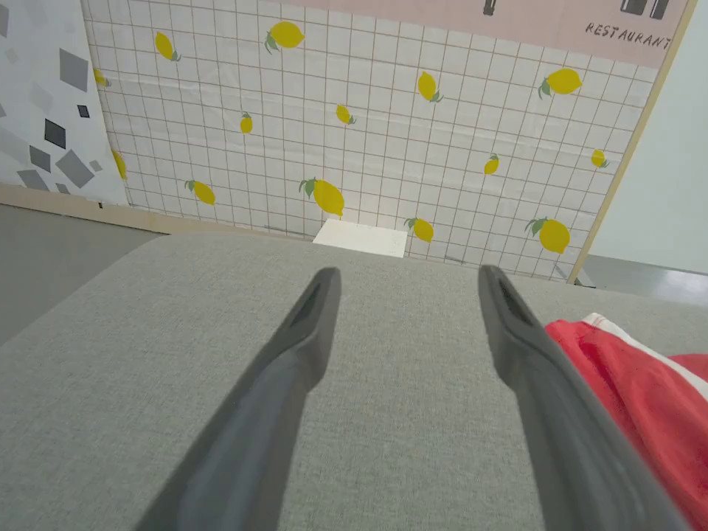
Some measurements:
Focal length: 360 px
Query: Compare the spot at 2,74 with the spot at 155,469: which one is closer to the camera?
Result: spot at 155,469
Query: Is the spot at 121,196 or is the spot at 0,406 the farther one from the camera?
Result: spot at 121,196
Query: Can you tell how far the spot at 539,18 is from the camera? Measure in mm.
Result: 644
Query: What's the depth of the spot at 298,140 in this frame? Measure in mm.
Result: 876
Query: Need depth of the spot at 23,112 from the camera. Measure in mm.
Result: 980
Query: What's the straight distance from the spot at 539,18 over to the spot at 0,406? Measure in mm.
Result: 919
